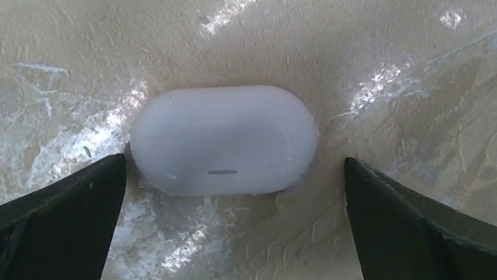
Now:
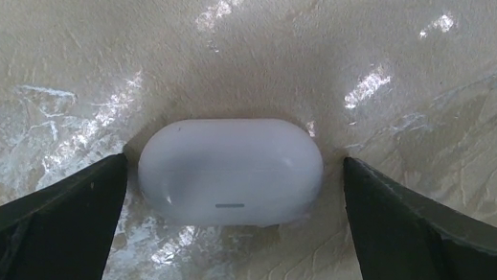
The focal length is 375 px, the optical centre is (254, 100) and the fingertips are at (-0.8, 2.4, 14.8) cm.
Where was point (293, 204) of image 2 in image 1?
[288, 169]
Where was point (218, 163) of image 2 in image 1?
[209, 130]
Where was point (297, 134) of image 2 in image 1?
[290, 100]
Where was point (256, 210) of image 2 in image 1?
[249, 176]
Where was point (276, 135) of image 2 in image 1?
[268, 101]
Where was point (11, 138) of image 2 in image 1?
[6, 116]
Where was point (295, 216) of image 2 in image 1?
[291, 182]
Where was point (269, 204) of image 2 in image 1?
[263, 170]
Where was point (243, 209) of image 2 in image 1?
[236, 175]
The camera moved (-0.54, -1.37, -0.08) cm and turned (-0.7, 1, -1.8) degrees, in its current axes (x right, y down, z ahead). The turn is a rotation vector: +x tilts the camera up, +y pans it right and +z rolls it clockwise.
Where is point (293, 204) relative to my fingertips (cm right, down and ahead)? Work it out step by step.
Same point in image 1: (288, 169)
Lens distortion: small
With the camera's turn undone = (288, 169) rotated by (0.7, -1, 1.8) degrees = (279, 165)
Disparity in y = 165 - 204 = -39 px
Pixels from centre = 165 - 100 = 65 px
Depth = (focal length * move down - pixels from centre * move ahead) / disparity = (375 * (-1.37) - 65 * (-0.08)) / (-39) = (-513.75 - (-5.2)) / (-39) = -508.55 / (-39) = 13.0 cm
Right of the camera = (x - centre x) * depth / focal length = (293 - 254) * 13.0 / 375 = 1.4 cm
Down from the camera = (y - centre y) * depth / focal length = (204 - 100) * 13.0 / 375 = 3.6 cm
From the fingertips = (right, down, depth) - fingertips = (1.4, 3.6, 13.0) - (-0.8, 2.4, 14.8) = (2.2, 1.2, -1.8) cm
If I closed now, would that point be between the fingertips? maybe
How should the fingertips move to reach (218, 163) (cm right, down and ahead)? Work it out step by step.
Same point in image 1: (209, 130)
Lens distortion: small
With the camera's turn undone = (209, 130) rotated by (0.7, -1, 1.8) degrees = (202, 124)
Disparity in y = 124 - 163 = -39 px
Pixels from centre = 124 - 100 = 24 px
Depth = (focal length * move down - pixels from centre * move ahead) / disparity = (375 * (-1.37) - 24 * (-0.08)) / (-39) = (-513.75 - (-1.92)) / (-39) = -511.83 / (-39) = 13.1 cm
Right of the camera = (x - centre x) * depth / focal length = (218 - 254) * 13.1 / 375 = -1.3 cm
Down from the camera = (y - centre y) * depth / focal length = (163 - 100) * 13.1 / 375 = 2.2 cm
From the fingertips = (right, down, depth) - fingertips = (-1.3, 2.2, 13.1) - (-0.8, 2.4, 14.8) = (-0.5, -0.2, -1.7) cm
If I closed now, would that point be between the fingertips? maybe
